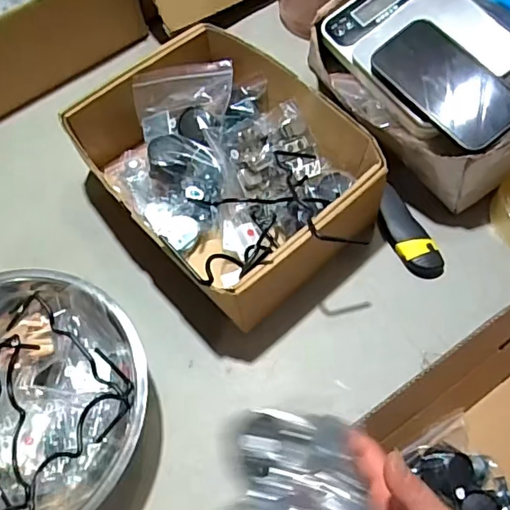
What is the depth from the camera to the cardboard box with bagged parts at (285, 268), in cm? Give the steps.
Edge pixels: (146, 57), (323, 265)
Actual size across the view ≈ 30.8 cm
Apparent size = sqrt((323 - 146)^2 + (265 - 57)^2) = 273 px
Focal length ≈ 530 px
Depth = focal length * actual size / apparent size = 530 * 30.8 / 273 = 59.8 cm
